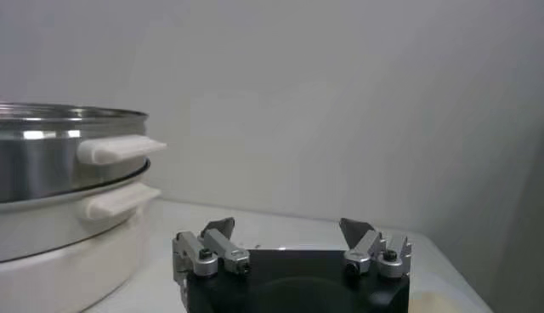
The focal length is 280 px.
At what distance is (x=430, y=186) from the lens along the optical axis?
570 millimetres

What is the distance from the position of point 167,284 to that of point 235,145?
0.32m

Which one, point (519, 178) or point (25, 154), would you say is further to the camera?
point (519, 178)

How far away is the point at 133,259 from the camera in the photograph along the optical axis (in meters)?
0.37

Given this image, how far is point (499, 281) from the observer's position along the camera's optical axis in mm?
587

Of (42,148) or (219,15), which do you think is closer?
(42,148)

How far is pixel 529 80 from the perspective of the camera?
20.19 inches

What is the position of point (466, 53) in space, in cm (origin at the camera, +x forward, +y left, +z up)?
(51.4, -35.6, 19.5)

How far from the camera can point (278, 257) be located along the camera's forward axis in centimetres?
16.1

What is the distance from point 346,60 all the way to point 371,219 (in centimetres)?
33.7

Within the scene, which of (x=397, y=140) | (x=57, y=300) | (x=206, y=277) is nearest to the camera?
(x=206, y=277)

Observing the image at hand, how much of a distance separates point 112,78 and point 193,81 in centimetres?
20.5

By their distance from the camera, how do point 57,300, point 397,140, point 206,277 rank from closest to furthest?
point 206,277
point 57,300
point 397,140

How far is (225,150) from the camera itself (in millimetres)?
631

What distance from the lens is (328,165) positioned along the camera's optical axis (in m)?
0.60

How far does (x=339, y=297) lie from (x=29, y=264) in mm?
290

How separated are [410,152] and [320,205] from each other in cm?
21.8

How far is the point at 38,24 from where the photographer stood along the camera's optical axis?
66.4 cm

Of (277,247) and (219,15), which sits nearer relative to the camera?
(277,247)

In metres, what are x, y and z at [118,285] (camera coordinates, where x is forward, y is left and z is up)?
(0.353, 0.200, -0.163)

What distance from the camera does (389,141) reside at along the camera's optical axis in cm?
56.5

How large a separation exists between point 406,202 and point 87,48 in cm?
80.9

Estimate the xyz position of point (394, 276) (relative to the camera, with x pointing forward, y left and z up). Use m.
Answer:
(0.145, -0.063, -0.062)
